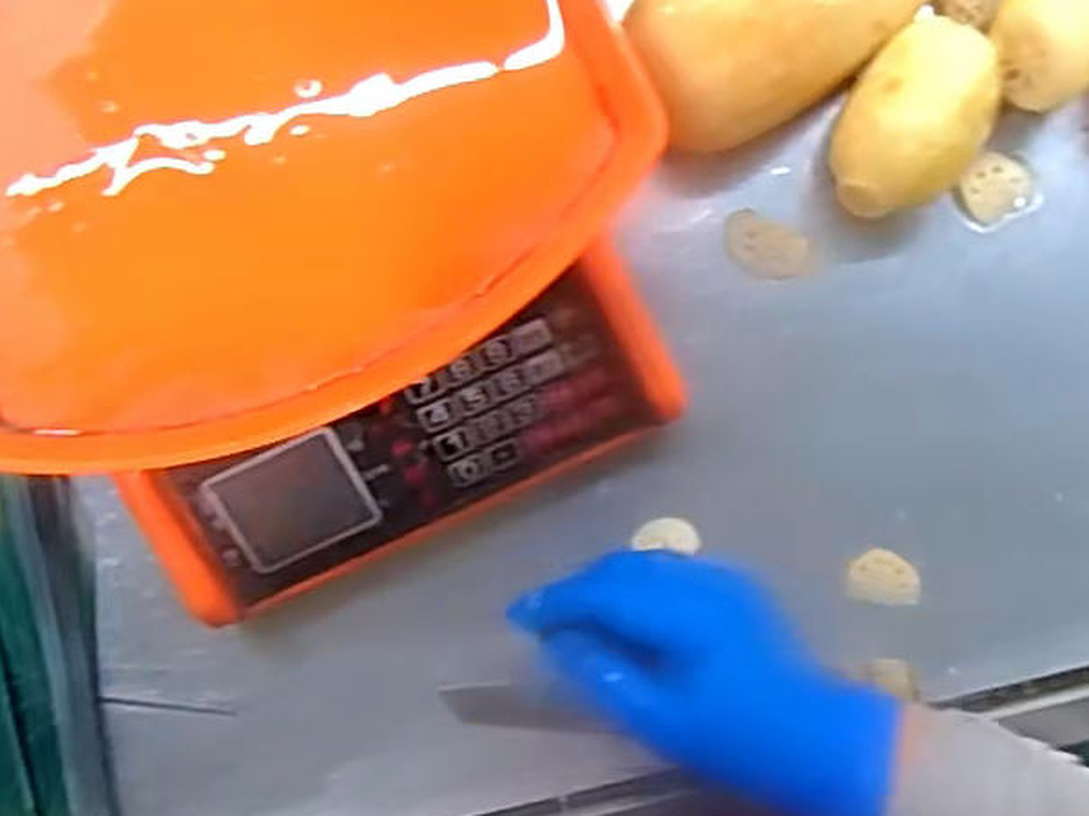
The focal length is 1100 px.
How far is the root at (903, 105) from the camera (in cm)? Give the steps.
Endpoints: (978, 29), (852, 217)
True size ≈ 10.1 cm
Size in pixels = √((978 - 852)² + (217 - 29)²) = 226 px
Depth = focal length × true size / size in pixels = 1100 × 10.1 / 226 = 49.2 cm
